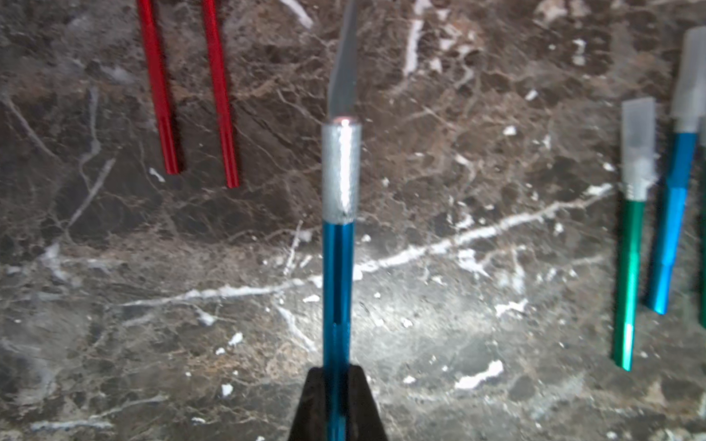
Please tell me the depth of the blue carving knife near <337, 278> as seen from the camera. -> From the lens, the blue carving knife near <337, 278> is about 7.2cm away.
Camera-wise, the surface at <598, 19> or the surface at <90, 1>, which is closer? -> From the camera's viewpoint, the closer of the surface at <598, 19> and the surface at <90, 1> is the surface at <90, 1>.
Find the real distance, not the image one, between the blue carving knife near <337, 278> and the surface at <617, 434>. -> Taking depth into account, the blue carving knife near <337, 278> and the surface at <617, 434> are 24.2cm apart.
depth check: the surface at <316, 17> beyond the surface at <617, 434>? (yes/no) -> no
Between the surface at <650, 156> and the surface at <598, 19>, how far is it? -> A string stretched from the surface at <598, 19> to the surface at <650, 156> would measure 7.2cm.
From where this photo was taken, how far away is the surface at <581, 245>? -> The distance from the camera to the surface at <581, 245> is 18.0cm.
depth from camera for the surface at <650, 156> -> Measured from the camera, the surface at <650, 156> is 16.4cm away.
